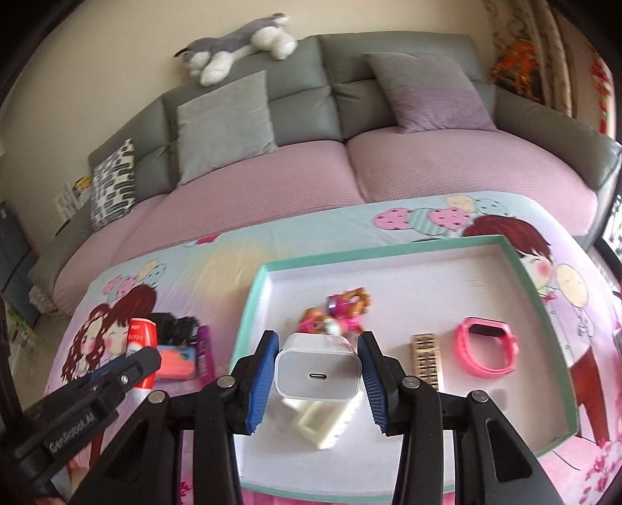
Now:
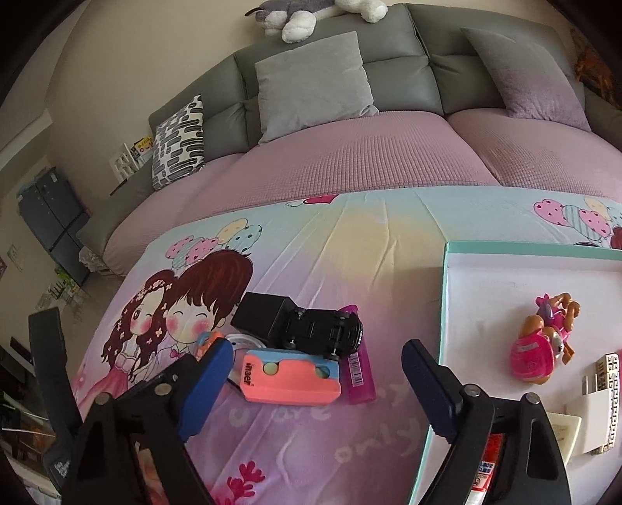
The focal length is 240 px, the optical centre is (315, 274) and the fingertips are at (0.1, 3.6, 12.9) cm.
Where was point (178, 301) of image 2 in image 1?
[112, 325]
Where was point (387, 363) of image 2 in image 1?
[222, 352]
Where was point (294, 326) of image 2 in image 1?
[172, 330]
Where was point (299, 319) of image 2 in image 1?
[175, 325]
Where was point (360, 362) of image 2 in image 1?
[206, 351]
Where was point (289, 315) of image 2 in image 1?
[170, 324]
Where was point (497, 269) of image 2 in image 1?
[312, 278]
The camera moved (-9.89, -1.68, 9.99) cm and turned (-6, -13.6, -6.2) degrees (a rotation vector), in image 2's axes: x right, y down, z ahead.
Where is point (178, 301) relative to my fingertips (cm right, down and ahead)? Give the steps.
Match in image 1: (112, 325)
Lens distortion: too large to triangulate
Estimated depth ≈ 28.7 cm
Right of the camera ≈ -18.6 cm
Down from the camera ≈ 3.6 cm
Offset = (right, down, depth) − fingertips = (-18.6, 3.6, 28.7) − (0.1, 3.6, 12.9) = (-18.7, 0.0, 15.8) cm
Between the fingers? no
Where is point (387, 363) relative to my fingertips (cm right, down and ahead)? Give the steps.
Match in image 1: (222, 352)
Lens distortion: too large to triangulate
Estimated depth ≈ 16.3 cm
Right of the camera ≈ 5.3 cm
Down from the camera ≈ 6.6 cm
Offset = (right, down, depth) − fingertips = (5.3, 6.6, 16.3) − (0.1, 3.6, 12.9) = (5.2, 3.0, 3.4) cm
Between the fingers? no
